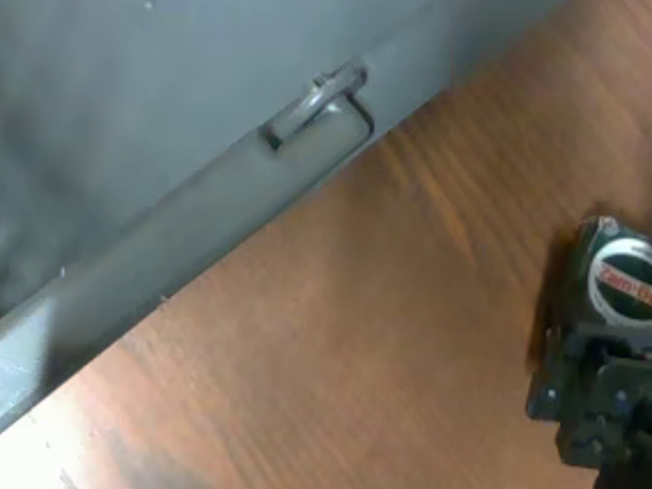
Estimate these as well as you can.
point (x=478, y=1) z distance from camera: 18.9 cm
measured distance point (x=12, y=269) to point (x=200, y=334): 10.7 cm
point (x=258, y=366) depth (from camera): 41.4 cm
measured depth of point (x=285, y=311): 42.1 cm
